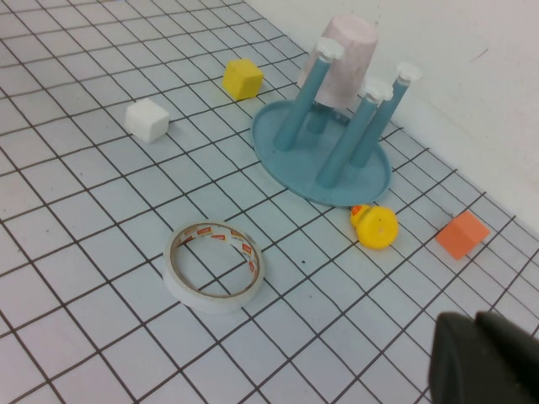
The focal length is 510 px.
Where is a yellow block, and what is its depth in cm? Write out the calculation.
Location: (242, 80)
Opposite edges: (236, 99), (249, 60)
Size in the image = √((249 - 236)² + (99 - 60)²) = 41 px
Physical size ≈ 5.5 cm
Distance from the camera = focal length · physical size / size in the image = 510 · 5.5 / 41 = 68.4 cm
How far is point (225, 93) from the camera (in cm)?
66.8
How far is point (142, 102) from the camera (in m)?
0.564
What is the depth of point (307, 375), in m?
0.430
